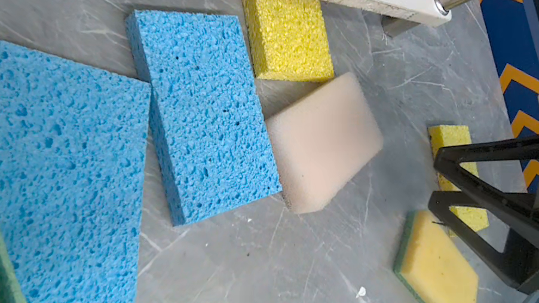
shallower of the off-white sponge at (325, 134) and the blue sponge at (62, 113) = blue sponge
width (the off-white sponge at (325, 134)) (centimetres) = 7.1
